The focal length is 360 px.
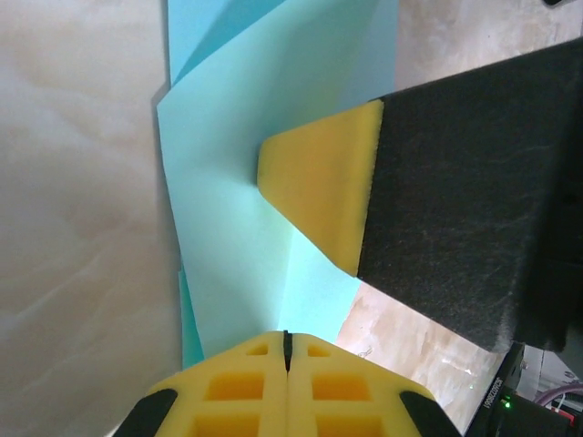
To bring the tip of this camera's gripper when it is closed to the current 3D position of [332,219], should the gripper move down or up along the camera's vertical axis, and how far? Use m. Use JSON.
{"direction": "up", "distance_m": 0.035}

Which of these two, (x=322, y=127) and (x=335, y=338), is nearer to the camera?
(x=322, y=127)

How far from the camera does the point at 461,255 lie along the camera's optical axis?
0.06 meters

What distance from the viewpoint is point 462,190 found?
6.2 centimetres

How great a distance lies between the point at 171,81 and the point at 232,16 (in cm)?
2.4

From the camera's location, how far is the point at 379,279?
7.3 centimetres

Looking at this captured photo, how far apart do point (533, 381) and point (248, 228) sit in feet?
2.30

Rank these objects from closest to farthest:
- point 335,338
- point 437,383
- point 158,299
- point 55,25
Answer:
1. point 55,25
2. point 158,299
3. point 335,338
4. point 437,383

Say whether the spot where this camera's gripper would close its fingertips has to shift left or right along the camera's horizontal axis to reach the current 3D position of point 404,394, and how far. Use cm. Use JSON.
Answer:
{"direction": "right", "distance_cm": 2.0}

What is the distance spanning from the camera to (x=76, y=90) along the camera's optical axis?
6.6 cm

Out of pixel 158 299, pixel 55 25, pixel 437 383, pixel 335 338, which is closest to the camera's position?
pixel 55 25

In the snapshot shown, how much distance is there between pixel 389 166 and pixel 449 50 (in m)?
0.14

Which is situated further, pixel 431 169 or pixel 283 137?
pixel 283 137

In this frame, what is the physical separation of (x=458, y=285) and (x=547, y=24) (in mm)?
334

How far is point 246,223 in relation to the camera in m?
0.10

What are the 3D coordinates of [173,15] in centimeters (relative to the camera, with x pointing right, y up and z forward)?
(-2.4, 4.4, 7.6)

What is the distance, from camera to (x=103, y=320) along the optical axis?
0.08m

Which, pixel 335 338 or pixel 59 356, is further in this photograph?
pixel 335 338

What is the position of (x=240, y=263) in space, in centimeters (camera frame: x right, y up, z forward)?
(-1.3, -1.2, 10.2)

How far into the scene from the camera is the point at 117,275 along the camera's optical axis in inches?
3.07

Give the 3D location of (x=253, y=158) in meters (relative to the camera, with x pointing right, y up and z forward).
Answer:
(-0.009, 0.017, 0.099)

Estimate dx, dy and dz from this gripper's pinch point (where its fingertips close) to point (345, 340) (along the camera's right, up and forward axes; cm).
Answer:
(2.5, -1.6, 5.7)

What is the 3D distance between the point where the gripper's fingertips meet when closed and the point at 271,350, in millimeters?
14

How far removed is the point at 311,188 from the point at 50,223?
0.05 metres

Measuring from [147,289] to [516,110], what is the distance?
0.08 m

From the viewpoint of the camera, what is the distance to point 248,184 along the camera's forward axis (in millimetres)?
99

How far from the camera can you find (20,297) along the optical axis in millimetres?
66
